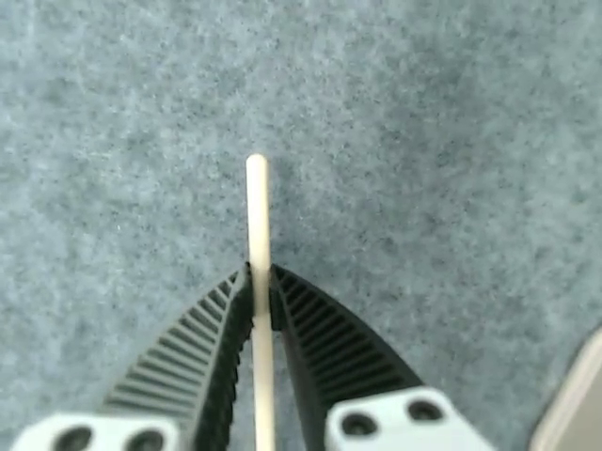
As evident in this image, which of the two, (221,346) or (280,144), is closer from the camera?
(221,346)

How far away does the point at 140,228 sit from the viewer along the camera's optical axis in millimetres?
135

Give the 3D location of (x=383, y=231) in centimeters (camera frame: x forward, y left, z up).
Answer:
(14.5, -2.9, -0.1)

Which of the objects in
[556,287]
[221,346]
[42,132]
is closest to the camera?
[221,346]

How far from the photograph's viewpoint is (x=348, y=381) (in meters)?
0.084

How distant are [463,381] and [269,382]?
0.241 feet

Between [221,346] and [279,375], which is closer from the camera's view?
[221,346]

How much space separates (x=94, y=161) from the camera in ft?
0.430

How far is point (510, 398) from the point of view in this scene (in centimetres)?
15.9

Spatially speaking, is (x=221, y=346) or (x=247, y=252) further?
(x=247, y=252)

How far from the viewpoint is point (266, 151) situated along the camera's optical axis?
0.138 m

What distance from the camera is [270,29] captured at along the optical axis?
0.133 meters

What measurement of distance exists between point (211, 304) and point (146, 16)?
89mm

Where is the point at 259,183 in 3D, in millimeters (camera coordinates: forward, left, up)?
(119, 11, 13)

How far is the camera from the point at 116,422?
70 millimetres

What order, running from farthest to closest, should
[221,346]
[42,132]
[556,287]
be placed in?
[556,287] → [42,132] → [221,346]

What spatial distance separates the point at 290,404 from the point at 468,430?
8.8 centimetres

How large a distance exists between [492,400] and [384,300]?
0.190ft

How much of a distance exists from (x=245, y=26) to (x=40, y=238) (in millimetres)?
91

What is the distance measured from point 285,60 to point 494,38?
71 millimetres

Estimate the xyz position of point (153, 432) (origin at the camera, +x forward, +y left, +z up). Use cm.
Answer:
(6.9, 2.4, -3.3)

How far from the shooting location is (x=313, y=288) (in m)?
0.113

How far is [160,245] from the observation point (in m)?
0.136
